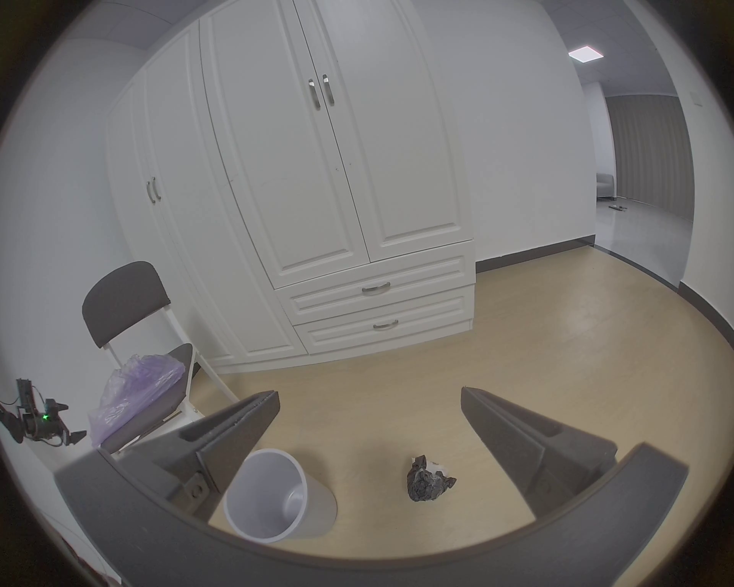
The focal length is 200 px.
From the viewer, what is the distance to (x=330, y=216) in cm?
63.1

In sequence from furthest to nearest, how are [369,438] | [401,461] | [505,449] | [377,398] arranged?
[377,398]
[369,438]
[401,461]
[505,449]

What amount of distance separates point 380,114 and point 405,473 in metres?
1.069

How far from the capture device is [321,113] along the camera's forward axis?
0.472 meters

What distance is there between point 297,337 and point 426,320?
0.583 m

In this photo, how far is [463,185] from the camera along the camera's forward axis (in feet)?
1.903

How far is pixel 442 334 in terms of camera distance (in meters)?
0.881

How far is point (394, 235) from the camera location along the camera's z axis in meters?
0.664

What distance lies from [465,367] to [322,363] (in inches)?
26.27

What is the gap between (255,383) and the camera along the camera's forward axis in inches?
36.19

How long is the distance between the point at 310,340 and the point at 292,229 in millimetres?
493

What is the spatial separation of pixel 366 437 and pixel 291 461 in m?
0.305

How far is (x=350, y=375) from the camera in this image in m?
0.849

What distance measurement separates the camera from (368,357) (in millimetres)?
923

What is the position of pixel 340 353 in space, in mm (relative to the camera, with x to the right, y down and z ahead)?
(-131, 288, 930)

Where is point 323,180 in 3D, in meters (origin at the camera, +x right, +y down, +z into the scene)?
(-0.139, -0.364, 0.575)

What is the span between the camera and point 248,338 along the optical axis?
0.876m

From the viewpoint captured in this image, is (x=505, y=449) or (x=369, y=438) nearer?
(x=505, y=449)

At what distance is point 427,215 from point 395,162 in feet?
0.666

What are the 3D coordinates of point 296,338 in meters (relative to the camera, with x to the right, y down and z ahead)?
(-0.328, 0.207, 0.873)

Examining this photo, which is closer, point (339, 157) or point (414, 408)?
point (339, 157)

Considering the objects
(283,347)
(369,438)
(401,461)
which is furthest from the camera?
(283,347)
